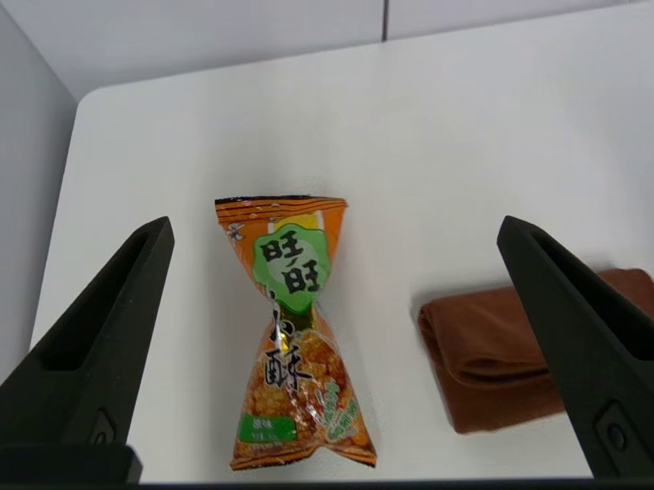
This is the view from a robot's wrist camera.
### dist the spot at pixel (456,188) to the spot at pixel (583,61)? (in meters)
0.226

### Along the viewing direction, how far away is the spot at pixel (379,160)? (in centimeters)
45.1

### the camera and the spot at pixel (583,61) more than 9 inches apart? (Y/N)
Y.

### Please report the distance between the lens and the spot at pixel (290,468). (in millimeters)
319

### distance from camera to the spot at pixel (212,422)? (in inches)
13.4

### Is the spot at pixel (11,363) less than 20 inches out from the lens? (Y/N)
Y.

